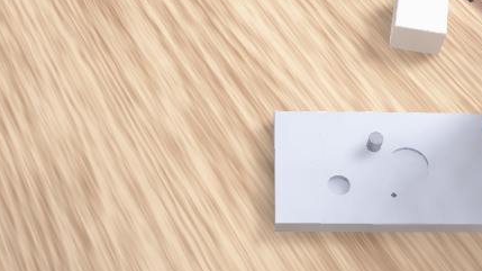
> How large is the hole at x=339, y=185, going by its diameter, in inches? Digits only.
0.7
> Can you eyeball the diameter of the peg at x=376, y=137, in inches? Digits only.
0.5
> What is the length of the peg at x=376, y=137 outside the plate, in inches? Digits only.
0.5
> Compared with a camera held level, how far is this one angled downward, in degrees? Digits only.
55
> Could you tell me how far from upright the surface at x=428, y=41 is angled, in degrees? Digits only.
0
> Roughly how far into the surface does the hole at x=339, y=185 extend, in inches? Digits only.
0.2
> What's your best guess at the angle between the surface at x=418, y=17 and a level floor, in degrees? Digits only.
0
